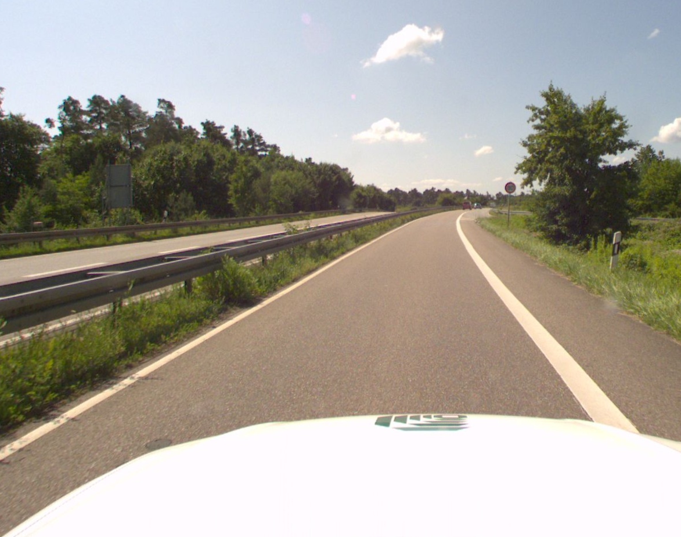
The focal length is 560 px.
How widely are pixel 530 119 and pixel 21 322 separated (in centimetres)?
2040

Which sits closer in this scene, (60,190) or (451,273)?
(451,273)

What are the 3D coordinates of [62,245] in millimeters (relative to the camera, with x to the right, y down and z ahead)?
(-9731, -958, 21706)

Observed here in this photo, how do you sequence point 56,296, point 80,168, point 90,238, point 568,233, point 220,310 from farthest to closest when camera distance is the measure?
point 80,168, point 90,238, point 568,233, point 220,310, point 56,296

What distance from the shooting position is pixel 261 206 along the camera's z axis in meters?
52.6

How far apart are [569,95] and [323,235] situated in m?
11.6

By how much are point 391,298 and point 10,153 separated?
79.0 meters

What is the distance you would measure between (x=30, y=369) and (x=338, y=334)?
9.75 ft

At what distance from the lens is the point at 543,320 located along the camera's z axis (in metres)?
7.09

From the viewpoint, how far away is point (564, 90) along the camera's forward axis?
70.5ft

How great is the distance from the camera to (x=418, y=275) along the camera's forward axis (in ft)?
39.2

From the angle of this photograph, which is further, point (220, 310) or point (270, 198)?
point (270, 198)

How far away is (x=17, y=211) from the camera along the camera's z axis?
62178 millimetres

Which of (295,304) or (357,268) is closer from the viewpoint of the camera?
(295,304)

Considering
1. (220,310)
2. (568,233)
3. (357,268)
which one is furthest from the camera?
(568,233)

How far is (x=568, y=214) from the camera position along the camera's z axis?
19.7 metres

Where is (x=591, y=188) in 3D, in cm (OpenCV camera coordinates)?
(958, -297, 2008)

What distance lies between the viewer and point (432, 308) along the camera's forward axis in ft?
26.8

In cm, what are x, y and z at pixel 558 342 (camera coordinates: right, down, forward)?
(236, 78, 590)

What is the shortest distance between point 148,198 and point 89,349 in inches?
2602

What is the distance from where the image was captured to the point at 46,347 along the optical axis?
495cm

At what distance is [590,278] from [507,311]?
3036mm

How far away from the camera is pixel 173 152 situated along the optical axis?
72481 millimetres
